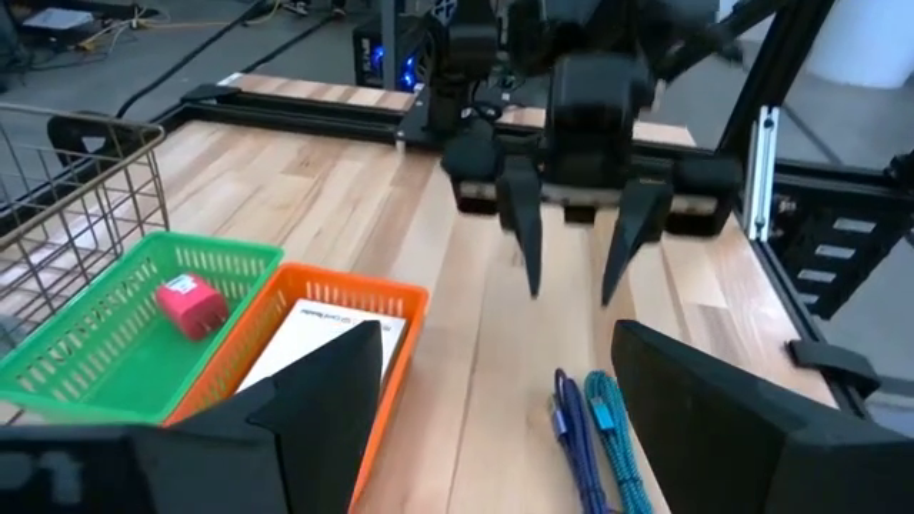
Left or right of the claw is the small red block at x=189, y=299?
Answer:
left
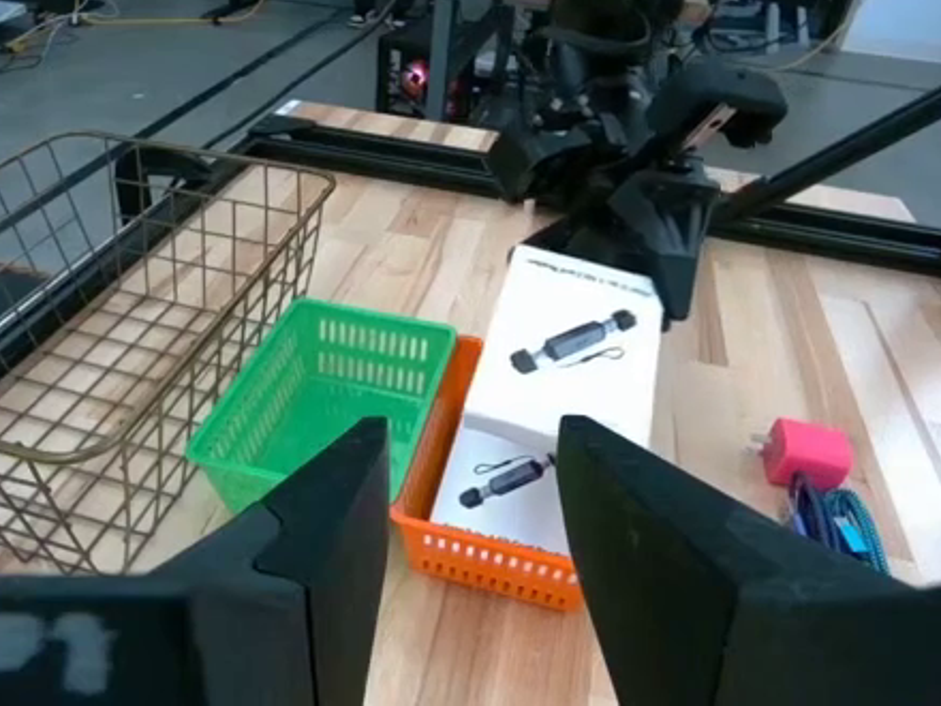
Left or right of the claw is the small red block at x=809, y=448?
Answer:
right
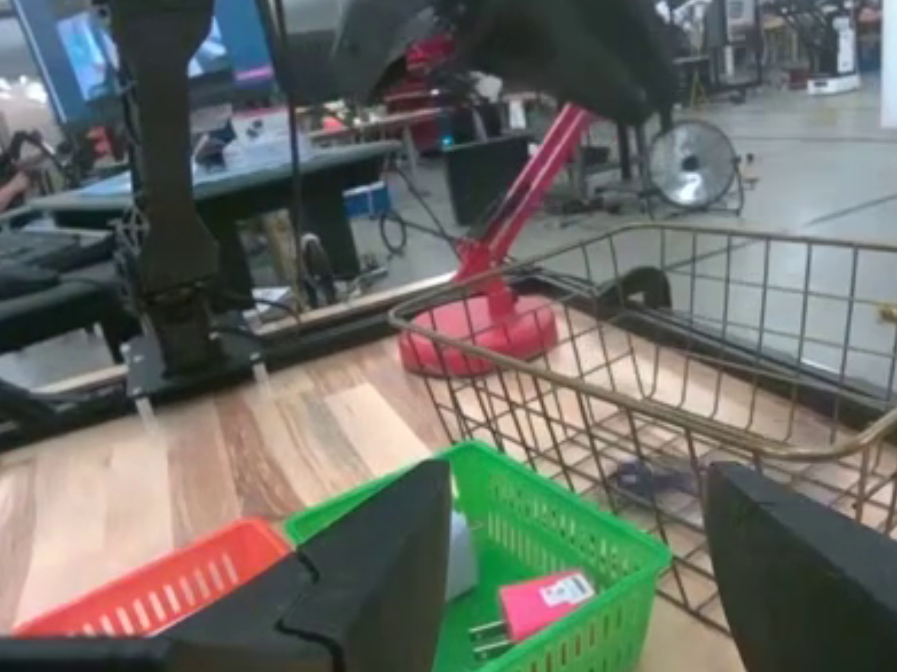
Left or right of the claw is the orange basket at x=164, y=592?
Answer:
left
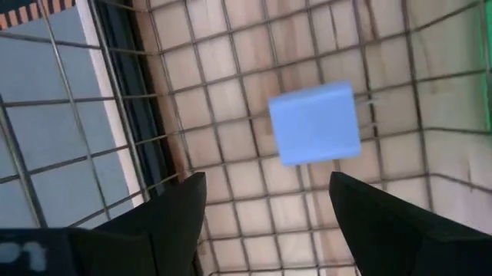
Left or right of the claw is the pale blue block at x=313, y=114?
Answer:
right
